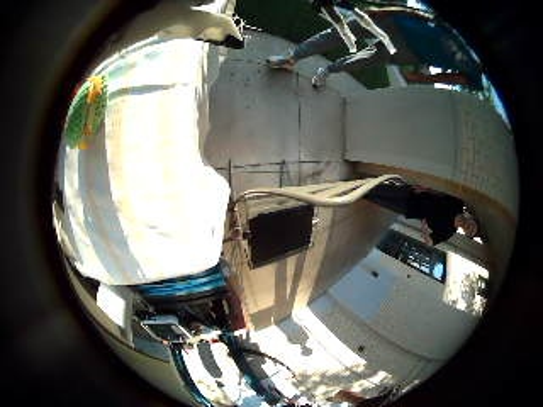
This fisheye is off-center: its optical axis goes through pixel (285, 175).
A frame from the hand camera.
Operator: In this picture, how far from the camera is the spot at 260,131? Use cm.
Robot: 84.0 centimeters
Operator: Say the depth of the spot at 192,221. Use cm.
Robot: 11.6 centimeters
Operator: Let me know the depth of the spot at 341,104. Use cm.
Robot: 120.5 centimeters
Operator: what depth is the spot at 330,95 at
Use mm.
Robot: 1094 millimeters
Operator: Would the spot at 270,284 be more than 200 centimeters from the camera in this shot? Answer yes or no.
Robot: no
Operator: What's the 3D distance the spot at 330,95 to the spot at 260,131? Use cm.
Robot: 90.1 centimeters
